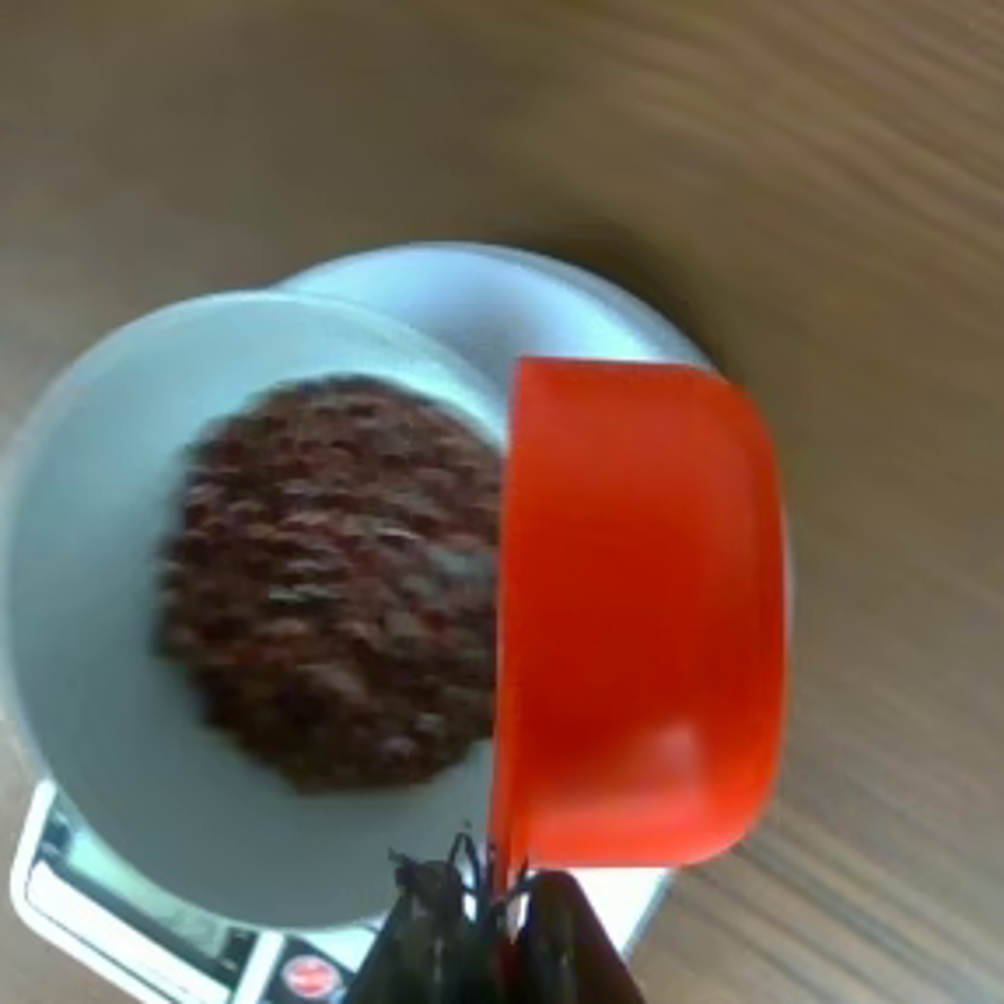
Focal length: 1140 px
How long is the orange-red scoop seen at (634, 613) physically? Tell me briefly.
around 2.1 in

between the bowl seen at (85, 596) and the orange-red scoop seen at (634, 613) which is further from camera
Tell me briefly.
Probably the bowl.

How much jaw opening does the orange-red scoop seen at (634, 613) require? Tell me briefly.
Best guess: 1.1 in.

